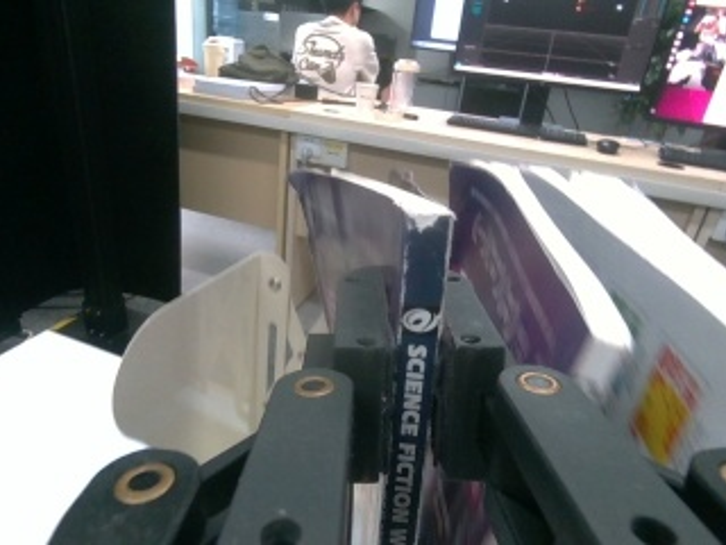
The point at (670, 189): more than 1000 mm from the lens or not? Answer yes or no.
Yes

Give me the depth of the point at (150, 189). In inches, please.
53.3 in

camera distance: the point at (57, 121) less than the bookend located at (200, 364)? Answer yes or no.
No

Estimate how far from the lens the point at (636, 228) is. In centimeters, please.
17.8 cm

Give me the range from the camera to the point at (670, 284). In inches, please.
5.4 in

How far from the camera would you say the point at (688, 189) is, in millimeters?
1251 mm

